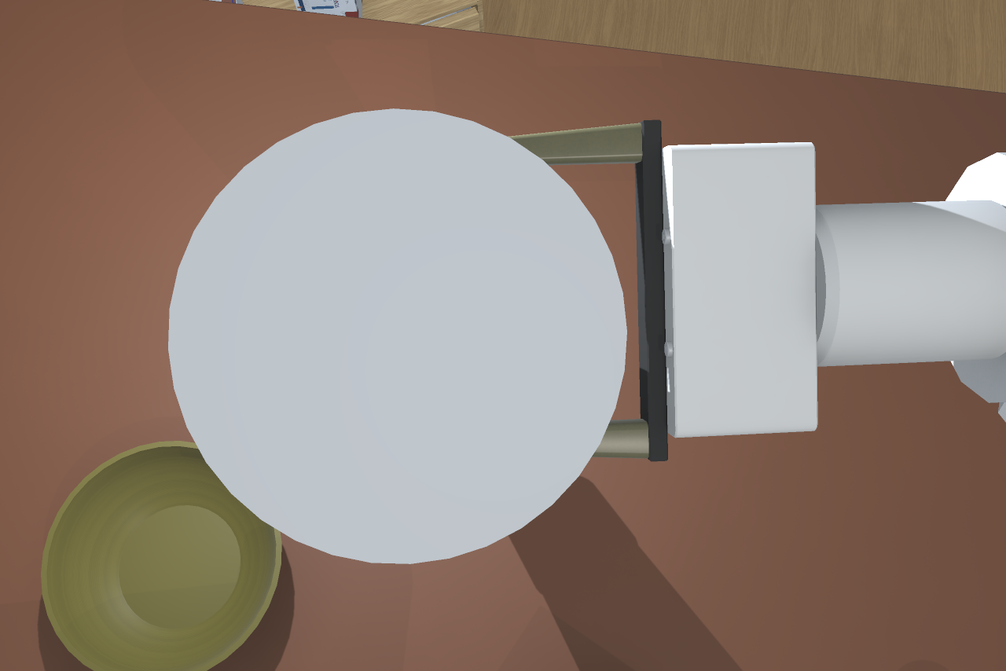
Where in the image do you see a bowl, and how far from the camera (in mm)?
(157, 564), 588 mm

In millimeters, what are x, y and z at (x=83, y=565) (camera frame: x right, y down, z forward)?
(-226, 124, 577)

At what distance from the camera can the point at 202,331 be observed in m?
0.17

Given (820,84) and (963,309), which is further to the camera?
(820,84)

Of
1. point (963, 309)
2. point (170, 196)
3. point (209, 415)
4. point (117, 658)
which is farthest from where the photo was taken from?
point (170, 196)

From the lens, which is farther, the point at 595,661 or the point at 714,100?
the point at 714,100

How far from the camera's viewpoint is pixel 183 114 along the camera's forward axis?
2.251 feet

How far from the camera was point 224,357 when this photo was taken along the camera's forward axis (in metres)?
0.17

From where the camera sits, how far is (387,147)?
0.17m

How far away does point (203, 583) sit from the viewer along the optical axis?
1.915ft

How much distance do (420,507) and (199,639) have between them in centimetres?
43.5

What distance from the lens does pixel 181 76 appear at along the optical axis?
696 mm

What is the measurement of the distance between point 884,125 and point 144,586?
0.52 meters

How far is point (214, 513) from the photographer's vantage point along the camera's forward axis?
0.60m

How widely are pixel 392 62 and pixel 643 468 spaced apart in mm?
309

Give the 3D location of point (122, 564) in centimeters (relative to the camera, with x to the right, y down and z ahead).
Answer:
(-20.9, 12.6, 58.8)

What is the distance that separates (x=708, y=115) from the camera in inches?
26.65

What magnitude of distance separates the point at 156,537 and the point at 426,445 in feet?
1.51
